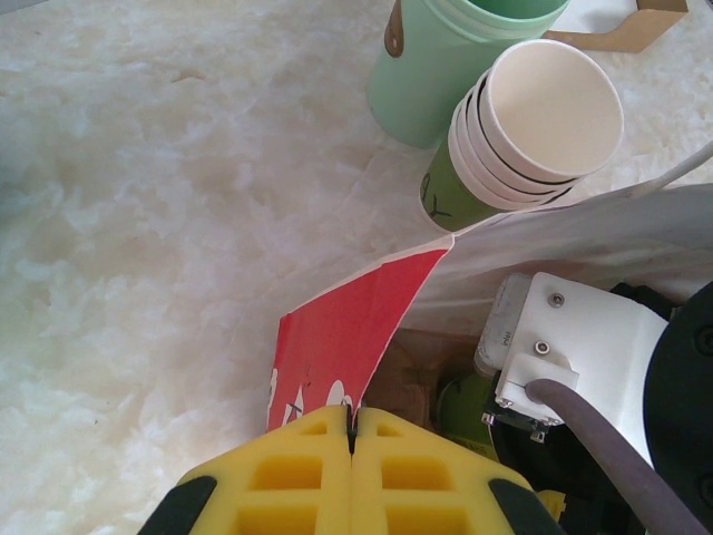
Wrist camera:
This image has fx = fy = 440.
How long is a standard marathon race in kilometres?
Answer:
About 42.2 kilometres
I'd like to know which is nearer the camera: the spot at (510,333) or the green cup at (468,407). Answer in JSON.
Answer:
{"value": "spot at (510,333)"}
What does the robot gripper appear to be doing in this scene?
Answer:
It seems to be gripping or handling a red piece of paper or card over a pale surface.
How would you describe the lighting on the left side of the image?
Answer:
The left side is brightly lit, with the pale surface looking slightly washed out.
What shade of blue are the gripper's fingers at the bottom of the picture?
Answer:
Yellow
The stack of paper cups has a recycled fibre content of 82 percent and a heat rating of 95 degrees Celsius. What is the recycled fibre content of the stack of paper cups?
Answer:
The recycled fibre content of the paper cups is 82 percent.
